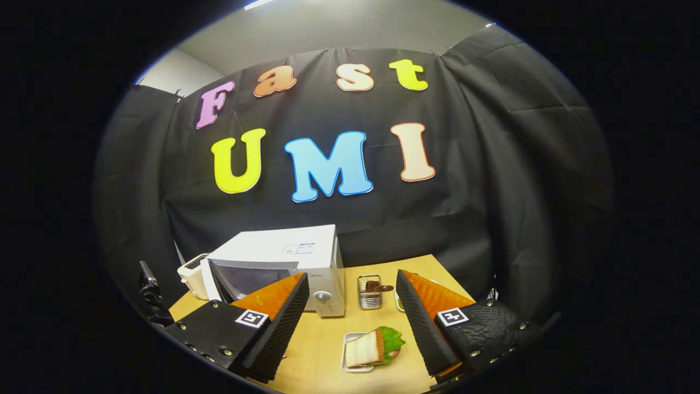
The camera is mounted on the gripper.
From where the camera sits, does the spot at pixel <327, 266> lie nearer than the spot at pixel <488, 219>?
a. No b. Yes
b.
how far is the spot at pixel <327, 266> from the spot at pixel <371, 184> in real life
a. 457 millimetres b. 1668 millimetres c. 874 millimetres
a.
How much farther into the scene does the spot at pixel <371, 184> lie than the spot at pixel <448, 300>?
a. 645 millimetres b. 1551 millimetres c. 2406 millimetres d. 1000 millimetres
a.
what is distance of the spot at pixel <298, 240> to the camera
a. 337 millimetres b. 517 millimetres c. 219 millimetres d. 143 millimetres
b.
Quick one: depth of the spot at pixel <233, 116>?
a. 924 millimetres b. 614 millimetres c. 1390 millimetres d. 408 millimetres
b.
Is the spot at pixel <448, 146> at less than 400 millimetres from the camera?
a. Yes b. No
b.
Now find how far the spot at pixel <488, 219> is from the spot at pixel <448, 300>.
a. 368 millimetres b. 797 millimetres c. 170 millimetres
b.
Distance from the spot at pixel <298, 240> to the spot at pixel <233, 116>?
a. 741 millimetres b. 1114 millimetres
a.
